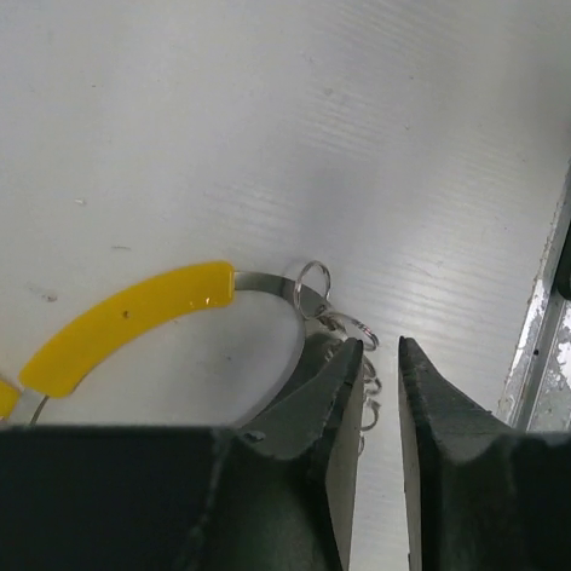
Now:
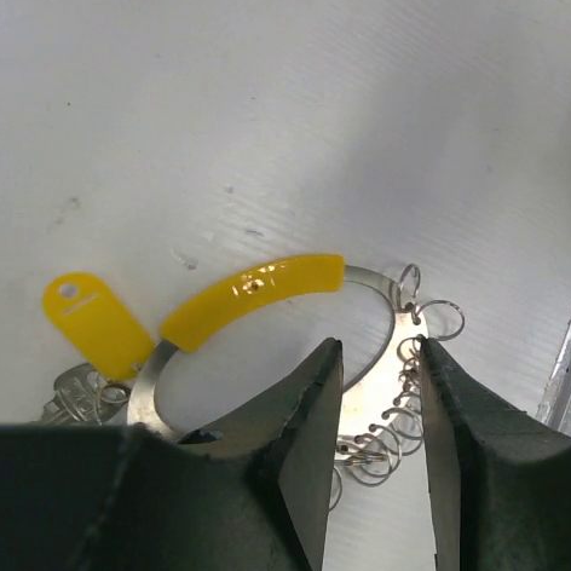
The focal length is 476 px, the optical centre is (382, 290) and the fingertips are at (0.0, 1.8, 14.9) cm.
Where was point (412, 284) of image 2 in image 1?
[321, 283]
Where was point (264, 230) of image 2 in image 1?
[132, 244]
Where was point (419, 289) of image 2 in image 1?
[331, 288]
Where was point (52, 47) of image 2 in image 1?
out of view
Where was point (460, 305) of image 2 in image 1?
[385, 299]
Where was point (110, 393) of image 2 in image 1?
out of view
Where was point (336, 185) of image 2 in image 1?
[214, 178]
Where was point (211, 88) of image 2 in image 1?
[40, 81]
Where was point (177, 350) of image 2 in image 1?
[47, 397]
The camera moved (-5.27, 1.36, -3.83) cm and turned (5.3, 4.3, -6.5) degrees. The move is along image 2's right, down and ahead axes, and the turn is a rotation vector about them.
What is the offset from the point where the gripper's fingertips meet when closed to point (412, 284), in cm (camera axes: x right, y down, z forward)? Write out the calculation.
In image 1: (321, 283)
Lens distortion: small
With the camera's turn undone = (321, 283) rotated by (-5.3, -4.3, 6.5) degrees = (283, 318)
Disparity in x = 283 - 412 = -129 px
Pixels from centre = 283 - 382 = -99 px
Depth = (focal length × move right - pixels from centre × move ahead) / disparity = (476 × (-5.27) - (-99) × (-3.83)) / (-129) = (-2508.52 - 379.17) / (-129) = -2887.69 / (-129) = 22.4 cm
Right of the camera = (x - centre x) × depth / focal length = (412 - 382) × 22.4 / 476 = 1.4 cm
Down from the camera = (y - centre y) × depth / focal length = (284 - 290) × 22.4 / 476 = -0.3 cm
Offset = (right, down, depth) - fingertips = (1.4, -0.3, 22.4) - (0.0, 1.8, 14.9) = (1.4, -2.1, 7.5) cm
Between the fingers? no
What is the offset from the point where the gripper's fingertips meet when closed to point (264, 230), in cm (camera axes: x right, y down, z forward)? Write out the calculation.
In image 1: (132, 244)
Lens distortion: small
With the camera's turn undone = (132, 244) rotated by (-5.3, -4.3, 6.5) degrees = (91, 256)
Disparity in x = 91 - 264 = -173 px
Pixels from centre = 91 - 382 = -291 px
Depth = (focal length × move right - pixels from centre × move ahead) / disparity = (476 × (-5.27) - (-291) × (-3.83)) / (-173) = (-2508.52 - 1114.53) / (-173) = -3623.05 / (-173) = 20.9 cm
Right of the camera = (x - centre x) × depth / focal length = (264 - 382) × 20.9 / 476 = -5.2 cm
Down from the camera = (y - centre y) × depth / focal length = (230 - 290) × 20.9 / 476 = -2.6 cm
Offset = (right, down, depth) - fingertips = (-5.2, -2.6, 20.9) - (0.0, 1.8, 14.9) = (-5.2, -4.4, 6.0) cm
Between the fingers? no
